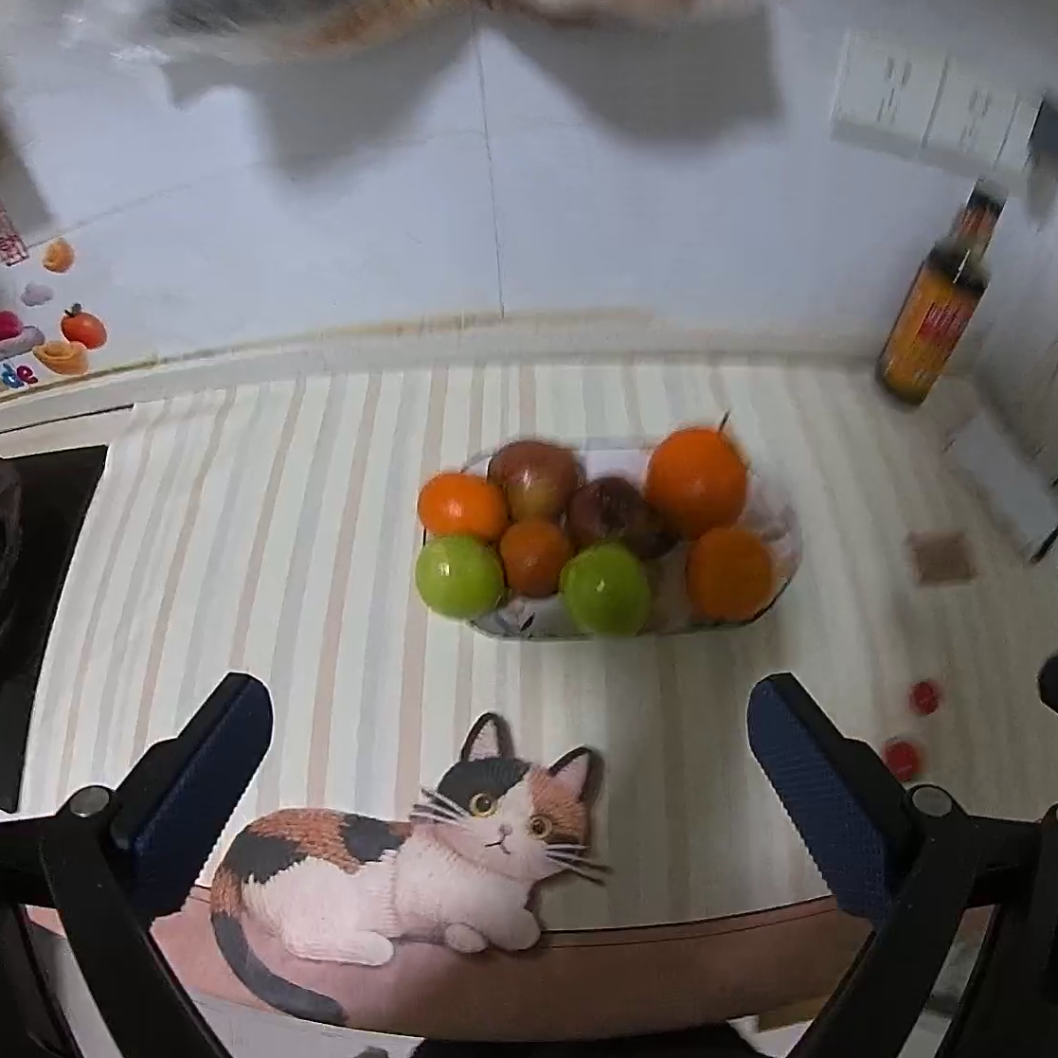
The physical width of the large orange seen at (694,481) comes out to 8 cm.
